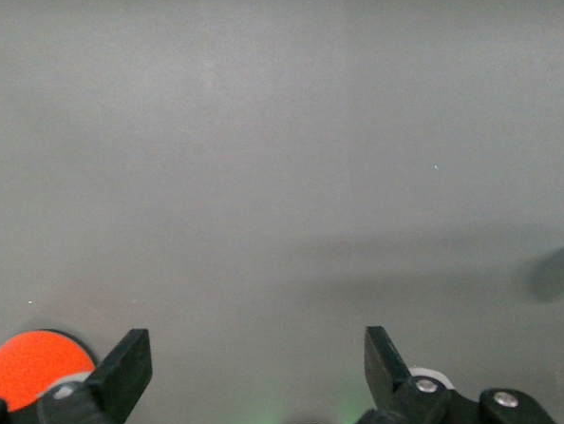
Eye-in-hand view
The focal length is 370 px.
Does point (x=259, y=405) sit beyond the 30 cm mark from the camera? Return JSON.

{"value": true}

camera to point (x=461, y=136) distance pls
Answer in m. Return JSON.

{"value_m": 0.572}

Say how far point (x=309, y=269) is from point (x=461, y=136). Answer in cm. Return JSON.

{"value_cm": 32.1}

